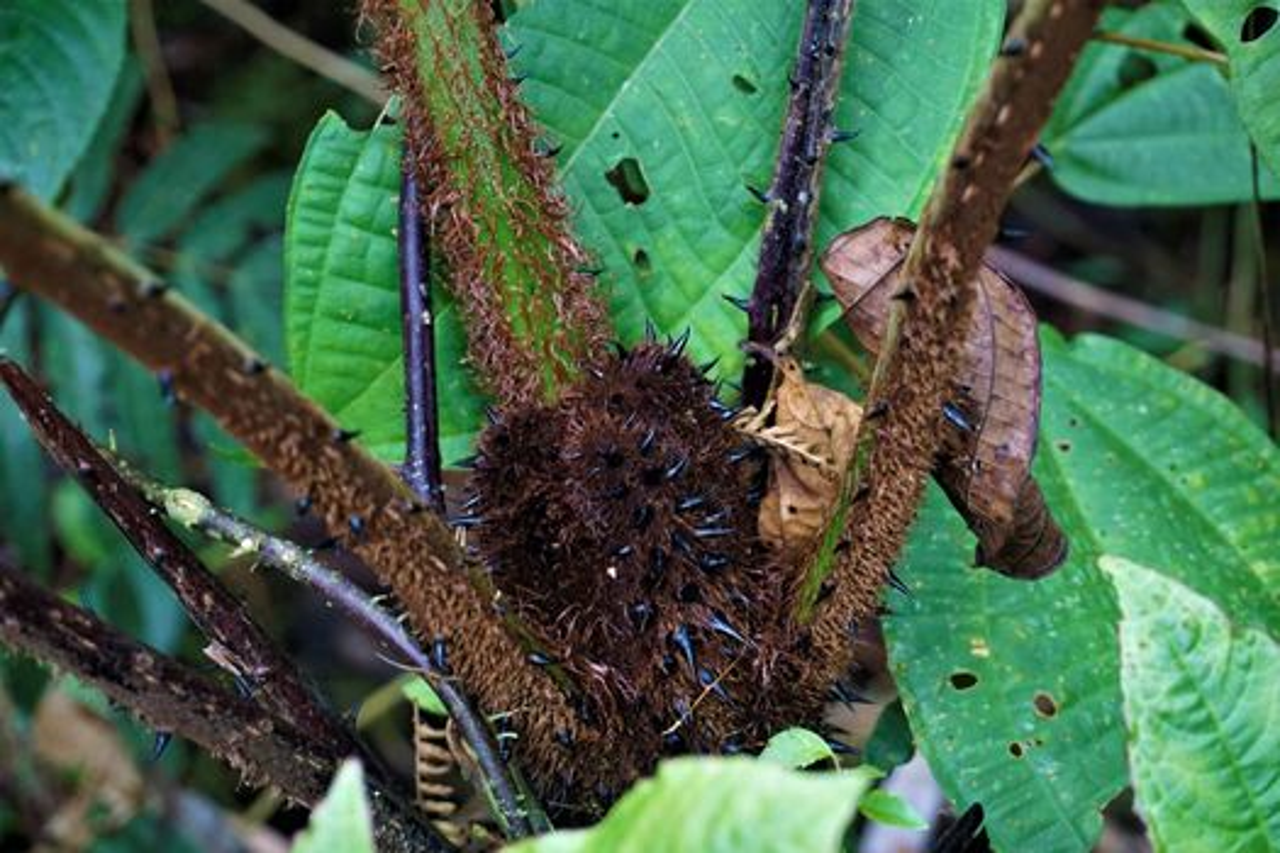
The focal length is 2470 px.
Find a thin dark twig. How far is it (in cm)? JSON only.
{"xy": [359, 615], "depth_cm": 50.1}
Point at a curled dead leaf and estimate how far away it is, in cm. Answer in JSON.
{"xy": [974, 403], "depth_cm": 48.3}
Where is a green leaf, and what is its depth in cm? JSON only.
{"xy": [362, 296], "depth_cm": 54.5}
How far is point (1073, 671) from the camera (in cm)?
56.2
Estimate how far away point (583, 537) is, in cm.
49.0
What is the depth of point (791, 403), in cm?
51.1
